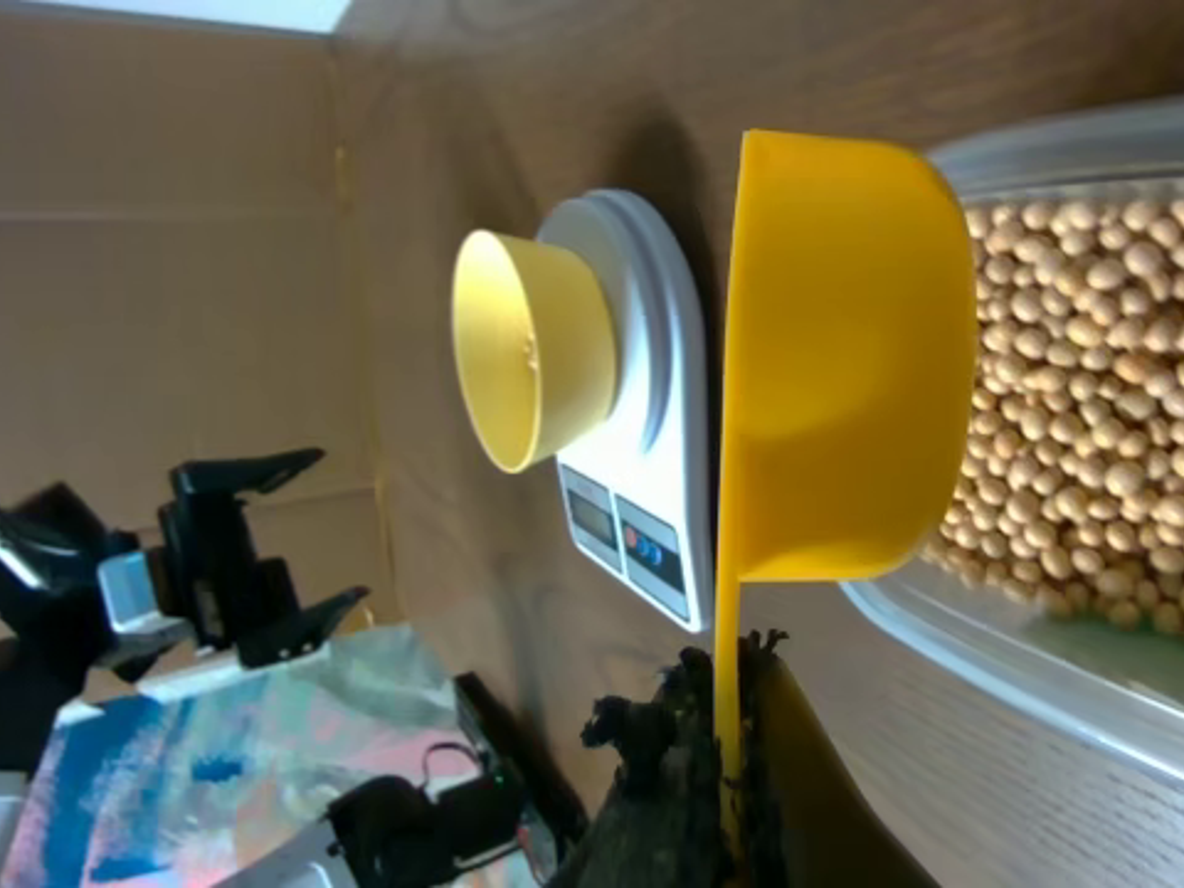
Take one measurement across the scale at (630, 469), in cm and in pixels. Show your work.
True span ~ 22.0 cm
Edge pixels: (613, 191), (646, 600)
Apparent span = sqrt((646 - 613)**2 + (600 - 191)**2) = 410 px
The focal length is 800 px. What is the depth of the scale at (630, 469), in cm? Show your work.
Distance from the camera = focal length * true span / apparent span = 800 * 22.0 / 410 = 42.9 cm
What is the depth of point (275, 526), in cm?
108.2
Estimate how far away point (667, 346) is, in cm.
36.9
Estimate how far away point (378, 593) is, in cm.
117.1
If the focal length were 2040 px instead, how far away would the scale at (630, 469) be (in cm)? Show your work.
Distance from the camera = focal length * true span / apparent span = 2040 * 22.0 / 410 = 109.5 cm
